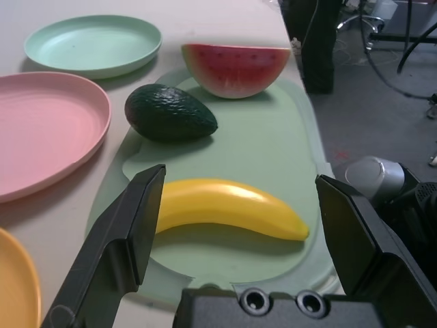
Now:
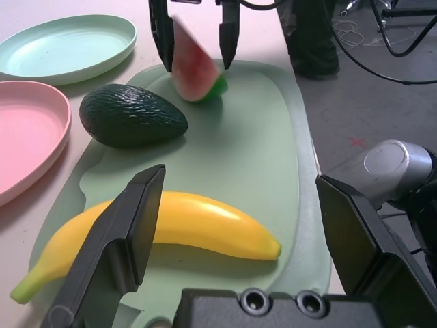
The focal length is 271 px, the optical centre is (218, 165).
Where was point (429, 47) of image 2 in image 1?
[409, 71]
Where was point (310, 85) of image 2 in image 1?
hidden
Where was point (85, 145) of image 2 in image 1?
[122, 136]
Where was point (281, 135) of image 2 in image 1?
[297, 140]
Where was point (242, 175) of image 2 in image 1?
[266, 172]
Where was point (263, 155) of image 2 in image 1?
[282, 156]
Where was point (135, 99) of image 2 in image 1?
[178, 99]
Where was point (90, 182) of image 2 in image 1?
[132, 168]
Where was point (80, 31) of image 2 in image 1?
[105, 29]
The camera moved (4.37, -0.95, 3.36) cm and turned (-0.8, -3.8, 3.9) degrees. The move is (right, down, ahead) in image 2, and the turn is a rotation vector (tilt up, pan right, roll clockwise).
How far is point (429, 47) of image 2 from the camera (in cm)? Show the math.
In image 1: (409, 71)
Lens distortion: small
Corrected for the turn = (409, 71) rotated by (0.8, 3.8, -3.9) degrees = (431, 48)
Shift in x = 431 − 429 = 2 px, too small to triangulate
Depth by eye ≈ 168.4 cm
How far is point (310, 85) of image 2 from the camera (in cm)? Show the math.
In image 1: hidden, so can't triangulate
Depth by eye ≈ 156.5 cm
